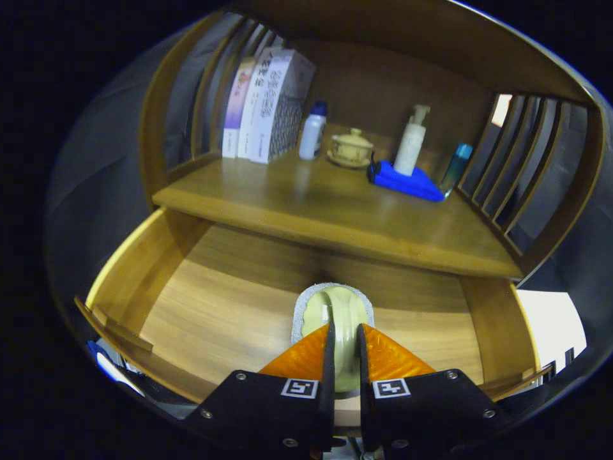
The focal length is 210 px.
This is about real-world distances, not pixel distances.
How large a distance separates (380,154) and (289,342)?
472 mm

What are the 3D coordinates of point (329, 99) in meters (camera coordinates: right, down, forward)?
(0.035, -0.343, 0.390)

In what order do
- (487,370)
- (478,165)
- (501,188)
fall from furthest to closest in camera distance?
(478,165)
(501,188)
(487,370)

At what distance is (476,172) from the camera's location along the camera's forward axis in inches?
13.96

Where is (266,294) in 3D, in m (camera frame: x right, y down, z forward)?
(-0.056, 0.098, 0.265)

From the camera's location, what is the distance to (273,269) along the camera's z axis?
11.89 inches

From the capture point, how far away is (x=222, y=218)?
212mm

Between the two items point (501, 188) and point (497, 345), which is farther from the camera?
point (501, 188)

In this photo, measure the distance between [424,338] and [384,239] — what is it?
0.184 meters

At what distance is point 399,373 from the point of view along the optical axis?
0.217ft

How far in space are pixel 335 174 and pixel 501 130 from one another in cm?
38.5

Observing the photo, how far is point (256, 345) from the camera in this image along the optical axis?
205 mm

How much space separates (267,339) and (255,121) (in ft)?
1.204

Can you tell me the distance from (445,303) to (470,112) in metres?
0.508

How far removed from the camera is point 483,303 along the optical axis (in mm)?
227

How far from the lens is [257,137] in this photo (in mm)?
318

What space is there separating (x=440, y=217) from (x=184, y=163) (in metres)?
0.413

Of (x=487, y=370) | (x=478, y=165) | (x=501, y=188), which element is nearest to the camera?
(x=487, y=370)

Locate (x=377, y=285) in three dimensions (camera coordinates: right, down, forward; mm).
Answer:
(108, 98, 299)

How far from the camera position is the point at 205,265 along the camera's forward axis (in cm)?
28.9

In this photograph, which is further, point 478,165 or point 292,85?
point 478,165

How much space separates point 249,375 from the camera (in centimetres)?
6.5
